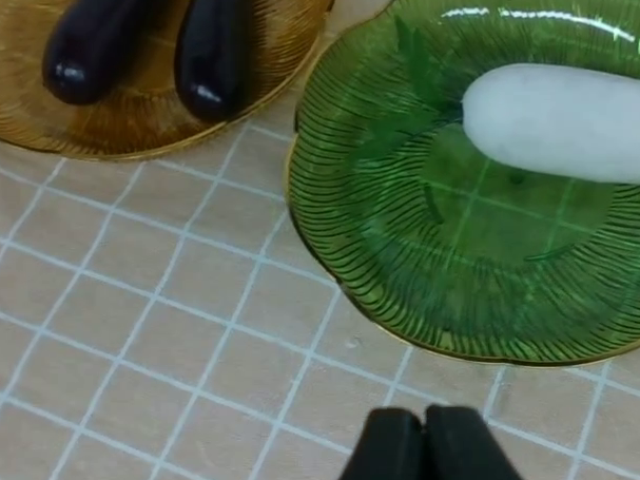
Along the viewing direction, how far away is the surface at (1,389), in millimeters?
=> Looks like 519 millimeters.
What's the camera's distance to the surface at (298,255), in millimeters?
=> About 523 millimeters from the camera.
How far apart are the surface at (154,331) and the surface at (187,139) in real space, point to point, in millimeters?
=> Approximately 106 millimeters.
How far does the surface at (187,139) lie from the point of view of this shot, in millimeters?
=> Somewhere near 532 millimeters.
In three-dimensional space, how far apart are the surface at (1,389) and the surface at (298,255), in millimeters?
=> Looks like 170 millimeters.
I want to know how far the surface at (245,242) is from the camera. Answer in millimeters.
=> It's about 532 millimeters away.
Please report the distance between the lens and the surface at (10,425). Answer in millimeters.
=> The surface at (10,425) sits about 510 millimeters away.
